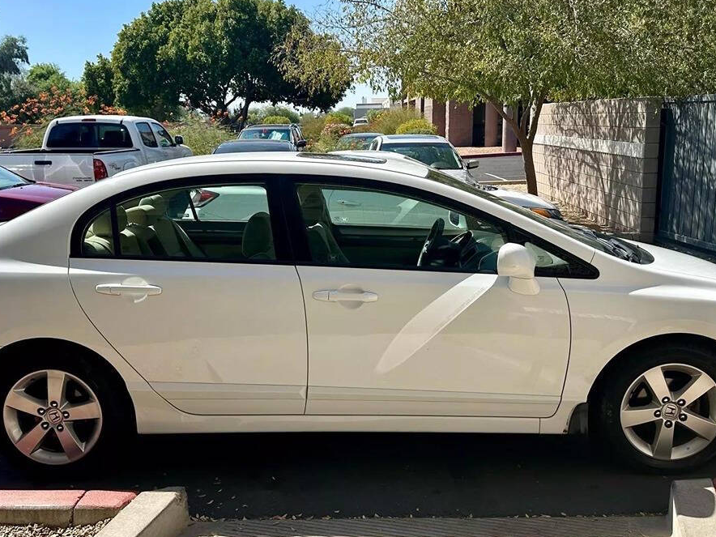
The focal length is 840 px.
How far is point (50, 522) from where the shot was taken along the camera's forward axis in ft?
11.9

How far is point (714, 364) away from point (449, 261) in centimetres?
138

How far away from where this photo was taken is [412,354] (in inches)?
161

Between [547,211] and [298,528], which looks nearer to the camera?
[298,528]

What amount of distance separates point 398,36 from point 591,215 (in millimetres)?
4664

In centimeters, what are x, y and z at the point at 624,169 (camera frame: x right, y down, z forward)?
(409, -152, 1300)

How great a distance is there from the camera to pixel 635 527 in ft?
12.0

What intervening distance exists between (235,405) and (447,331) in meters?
1.11

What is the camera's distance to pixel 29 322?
13.3 feet

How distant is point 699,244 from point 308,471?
26.5ft

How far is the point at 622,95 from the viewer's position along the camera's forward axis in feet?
46.5

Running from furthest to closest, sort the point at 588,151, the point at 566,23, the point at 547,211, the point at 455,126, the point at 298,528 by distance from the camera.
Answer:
the point at 455,126 > the point at 588,151 > the point at 566,23 > the point at 547,211 > the point at 298,528

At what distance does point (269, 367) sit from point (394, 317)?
0.66 m

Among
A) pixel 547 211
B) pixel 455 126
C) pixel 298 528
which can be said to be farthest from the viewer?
pixel 455 126

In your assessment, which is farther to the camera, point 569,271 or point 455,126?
point 455,126

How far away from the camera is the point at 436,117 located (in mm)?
47457

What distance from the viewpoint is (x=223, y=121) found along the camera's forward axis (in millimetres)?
55603

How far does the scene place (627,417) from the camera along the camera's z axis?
4188 millimetres

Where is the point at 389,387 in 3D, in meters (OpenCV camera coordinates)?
(0.15, 0.58, 4.12)

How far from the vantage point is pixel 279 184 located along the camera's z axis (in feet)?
13.9

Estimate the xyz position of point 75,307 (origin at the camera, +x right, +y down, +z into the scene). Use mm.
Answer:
(-1368, 188, 4058)

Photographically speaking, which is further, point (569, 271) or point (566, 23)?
point (566, 23)

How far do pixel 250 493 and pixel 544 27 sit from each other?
9.85 meters
